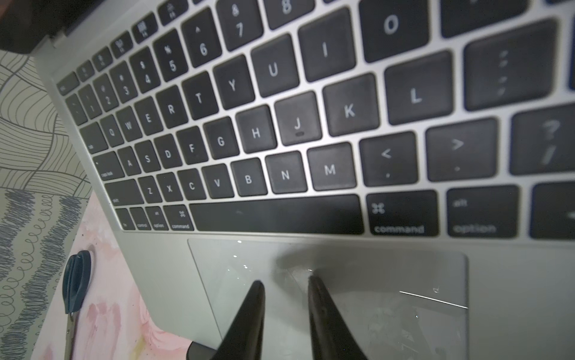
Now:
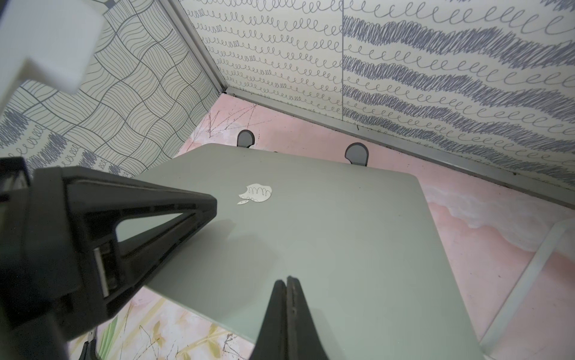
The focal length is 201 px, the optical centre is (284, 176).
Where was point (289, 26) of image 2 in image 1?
out of view
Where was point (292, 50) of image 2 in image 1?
out of view
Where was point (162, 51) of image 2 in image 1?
out of view
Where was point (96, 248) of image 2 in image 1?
moved
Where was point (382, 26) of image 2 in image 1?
out of view
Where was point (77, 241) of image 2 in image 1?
moved
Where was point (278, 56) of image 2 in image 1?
out of view
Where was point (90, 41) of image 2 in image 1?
moved
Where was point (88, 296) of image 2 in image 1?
moved
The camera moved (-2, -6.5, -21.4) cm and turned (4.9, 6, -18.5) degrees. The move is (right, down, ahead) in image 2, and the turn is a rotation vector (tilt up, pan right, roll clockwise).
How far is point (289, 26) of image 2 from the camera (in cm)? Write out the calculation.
In image 1: out of view, so can't triangulate
Depth by eye ≈ 34.3 cm
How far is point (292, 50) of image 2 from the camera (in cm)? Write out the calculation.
In image 1: out of view, so can't triangulate
Depth by eye ≈ 38.0 cm
